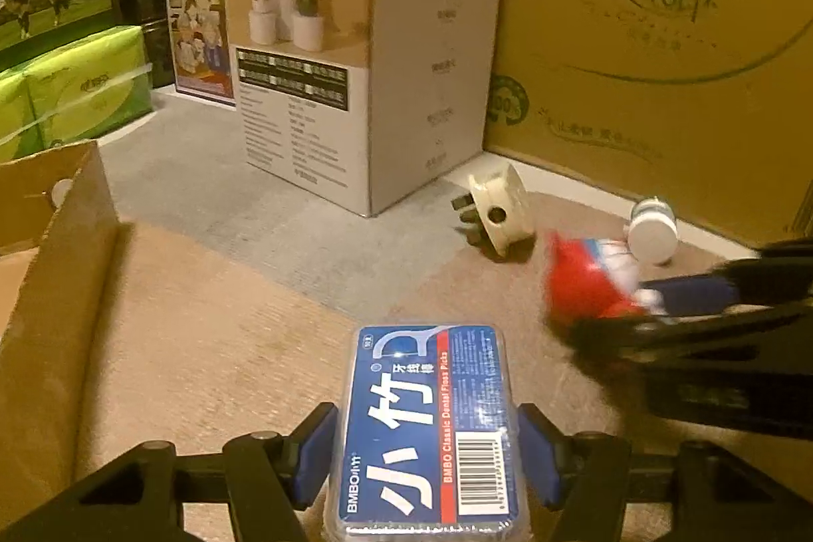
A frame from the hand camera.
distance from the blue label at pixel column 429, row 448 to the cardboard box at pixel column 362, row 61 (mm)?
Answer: 192 mm
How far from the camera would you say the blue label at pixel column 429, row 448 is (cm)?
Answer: 12.7 cm
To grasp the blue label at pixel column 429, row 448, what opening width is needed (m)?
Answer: 0.045 m
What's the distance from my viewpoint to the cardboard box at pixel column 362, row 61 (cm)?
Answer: 23.1 cm
